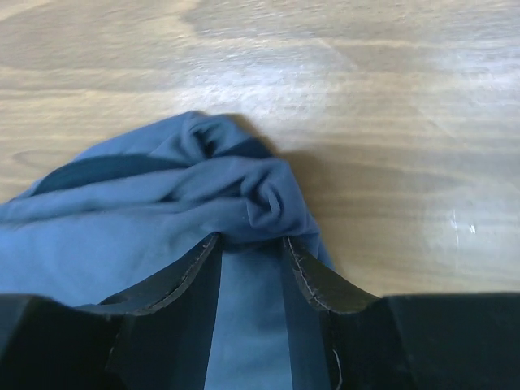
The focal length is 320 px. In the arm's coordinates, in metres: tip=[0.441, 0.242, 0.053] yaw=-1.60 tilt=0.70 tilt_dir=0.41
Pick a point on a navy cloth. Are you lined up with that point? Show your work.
Navy cloth: pixel (114, 215)
Where the gripper would land, going straight down: (250, 238)
Gap right in the image ≈ -0.070 m
Gap up in the image ≈ 0.007 m
Image right, in the arm's axes = (cos(yaw), sin(yaw)) = (cos(-1.60), sin(-1.60)) = (-0.029, -1.000)
Image up, in the arm's axes = (-sin(yaw), cos(yaw)) = (1.000, -0.029)
Move = gap right × image right + gap up × image up = -0.070 × (-0.029, -1.000) + 0.007 × (1.000, -0.029) = (0.009, 0.070) m
New position = tip + move = (0.441, 0.242) + (0.009, 0.070) = (0.450, 0.312) m
Length of the move = √(0.009² + 0.070²) = 0.071 m
Lined up (within 0.02 m)? 0.071 ≥ 0.02, so no
